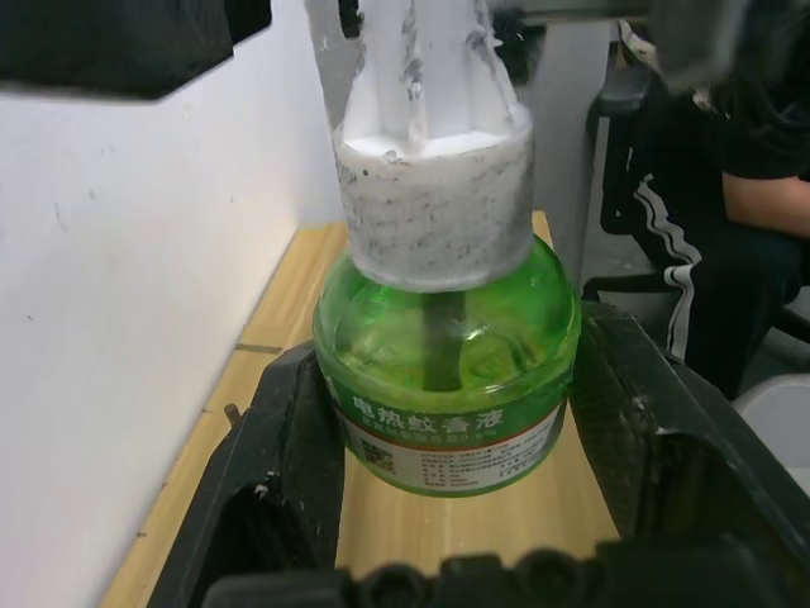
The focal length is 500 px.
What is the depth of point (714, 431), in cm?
6.0
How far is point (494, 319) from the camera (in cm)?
6.8
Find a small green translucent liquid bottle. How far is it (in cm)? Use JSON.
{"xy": [411, 414], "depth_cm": 7.0}
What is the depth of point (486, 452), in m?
0.07
